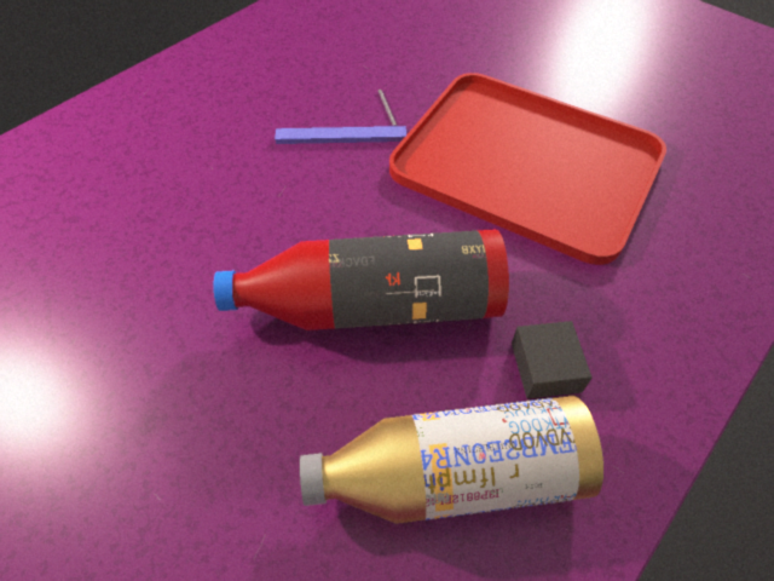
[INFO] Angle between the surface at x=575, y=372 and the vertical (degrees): 89 deg
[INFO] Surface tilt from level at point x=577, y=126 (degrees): 0 deg
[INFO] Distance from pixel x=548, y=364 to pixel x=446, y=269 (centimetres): 10cm
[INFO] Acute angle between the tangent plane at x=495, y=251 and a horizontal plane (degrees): 7 deg
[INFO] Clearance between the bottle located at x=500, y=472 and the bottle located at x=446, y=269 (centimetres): 7cm
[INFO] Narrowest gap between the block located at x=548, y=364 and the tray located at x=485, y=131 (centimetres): 8cm
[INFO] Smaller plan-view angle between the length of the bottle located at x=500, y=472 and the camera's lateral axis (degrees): 7 deg
